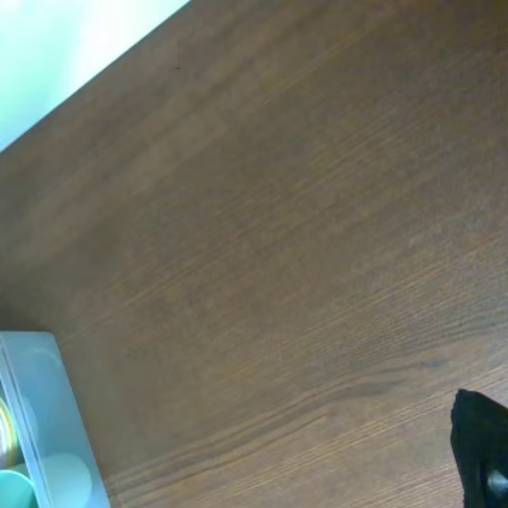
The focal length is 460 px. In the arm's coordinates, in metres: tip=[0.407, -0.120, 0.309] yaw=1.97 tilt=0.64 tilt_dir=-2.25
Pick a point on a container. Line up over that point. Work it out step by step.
Container: pixel (11, 359)
Going straight down, the gripper lands at: (334, 338)
Gap right in the image: about -0.267 m
Gap up in the image: about -0.022 m
Image right, in the arm's axes = (cos(yaw), sin(yaw)) = (cos(1.97), sin(1.97)) = (-0.389, 0.921)
Image up, in the arm's axes = (-sin(yaw), cos(yaw)) = (-0.921, -0.389)
Move = gap right * image right + gap up * image up = -0.267 * (-0.389, 0.921) + (-0.022) * (-0.921, -0.389) = (0.124, -0.237) m
Goal = tip + move = (0.407, -0.120) + (0.124, -0.237) = (0.531, -0.357) m
Distance to move = sqrt(0.124^2 + (-0.237)^2) = 0.267 m
Lined up before the move (within 0.02 m)? 0.267 >= 0.02, so no
